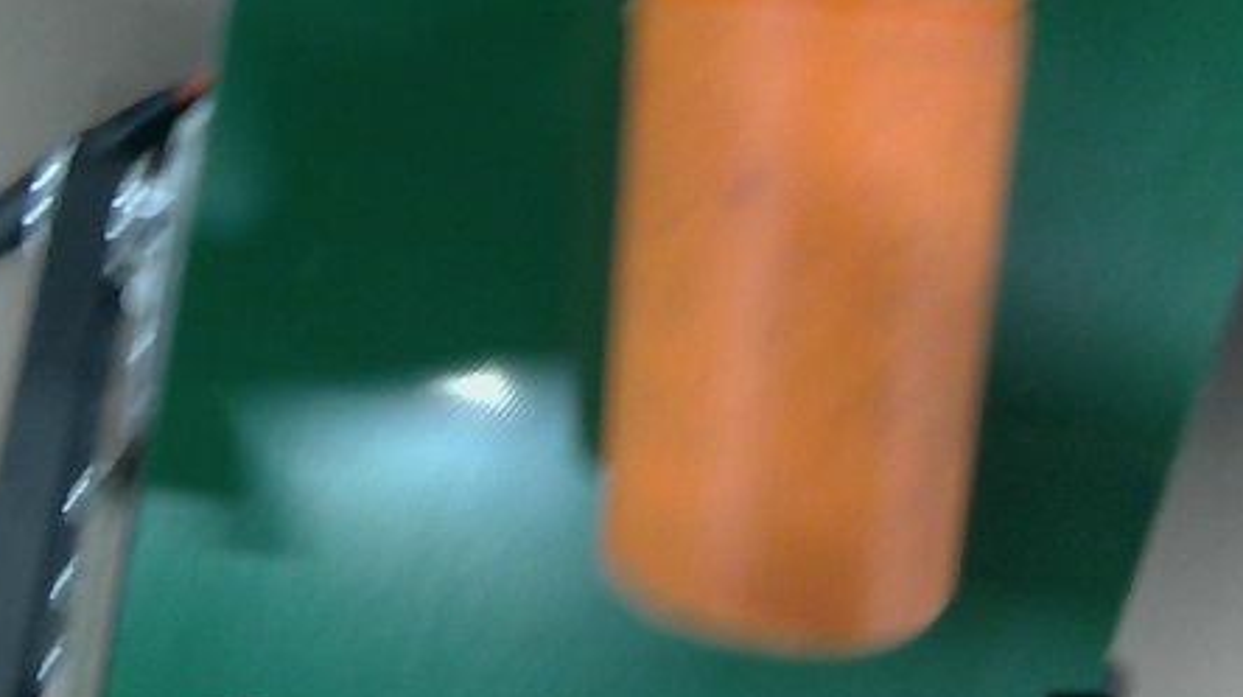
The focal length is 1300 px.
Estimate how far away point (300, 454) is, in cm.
18.5
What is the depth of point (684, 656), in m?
0.196
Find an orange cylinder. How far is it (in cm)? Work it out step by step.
Pixel: (804, 306)
Opposite edges: (610, 290), (993, 318)
Size in pixels = √((993 − 610)² + (318 − 290)²) = 384 px
Real size ≈ 5.0 cm
Distance from the camera = focal length × real size ÷ size in pixels = 1300 × 5.0 ÷ 384 = 16.9 cm
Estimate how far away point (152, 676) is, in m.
0.190
